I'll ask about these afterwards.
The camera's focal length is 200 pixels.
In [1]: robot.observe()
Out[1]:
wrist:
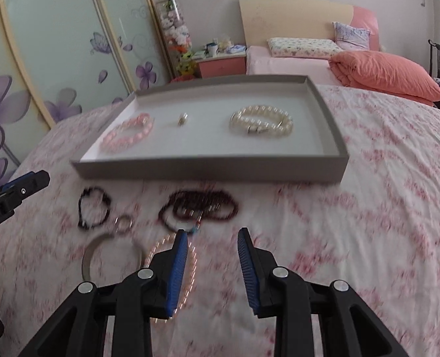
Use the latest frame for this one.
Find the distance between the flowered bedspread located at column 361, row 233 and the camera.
13.3 centimeters
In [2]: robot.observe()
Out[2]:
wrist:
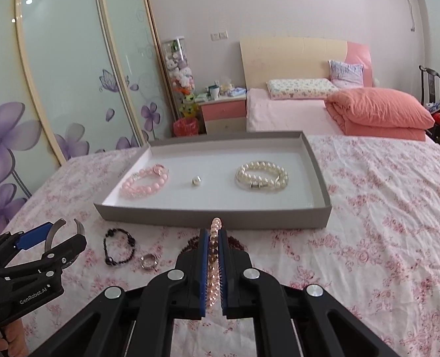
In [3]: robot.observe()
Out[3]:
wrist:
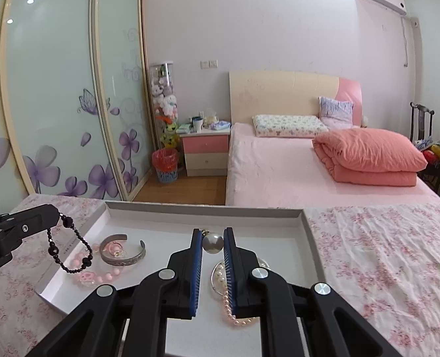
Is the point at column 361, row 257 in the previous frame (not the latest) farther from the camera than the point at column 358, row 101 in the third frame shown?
No
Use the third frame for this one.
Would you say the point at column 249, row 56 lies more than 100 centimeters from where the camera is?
Yes
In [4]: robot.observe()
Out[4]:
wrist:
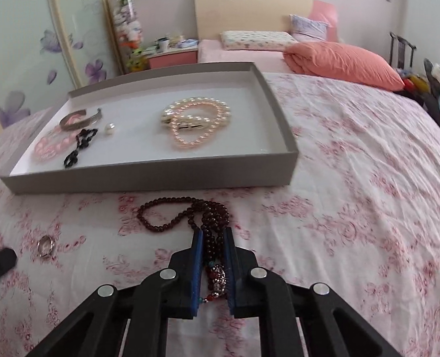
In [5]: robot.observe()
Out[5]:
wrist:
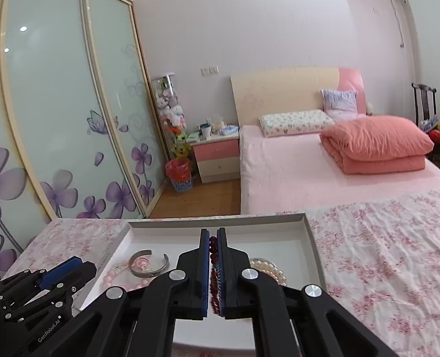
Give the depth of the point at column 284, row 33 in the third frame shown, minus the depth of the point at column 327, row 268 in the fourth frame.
150.6 centimeters
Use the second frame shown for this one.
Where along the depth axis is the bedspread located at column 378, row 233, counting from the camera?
18.2 centimeters
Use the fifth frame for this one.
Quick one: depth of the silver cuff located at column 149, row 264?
28.8 centimeters
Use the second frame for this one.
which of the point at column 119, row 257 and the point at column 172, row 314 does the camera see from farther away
The point at column 119, row 257
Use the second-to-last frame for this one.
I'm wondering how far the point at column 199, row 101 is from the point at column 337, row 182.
17.4 centimeters
